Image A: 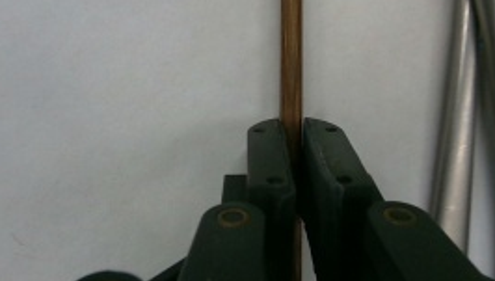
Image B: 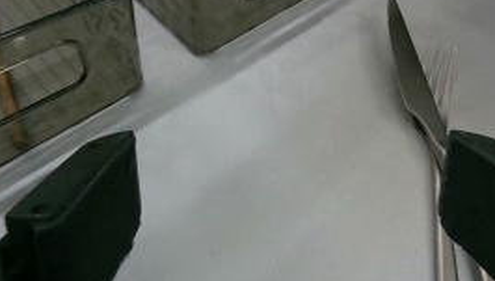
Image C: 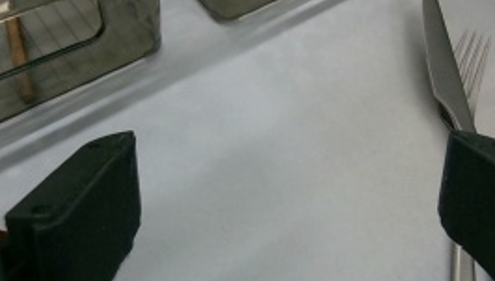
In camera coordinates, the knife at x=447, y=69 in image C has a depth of 236 mm.
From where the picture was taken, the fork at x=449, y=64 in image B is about 285 mm away.
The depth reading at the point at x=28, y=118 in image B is 199 mm.
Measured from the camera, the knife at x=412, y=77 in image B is 251 mm away.
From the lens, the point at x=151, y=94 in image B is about 247 mm away.
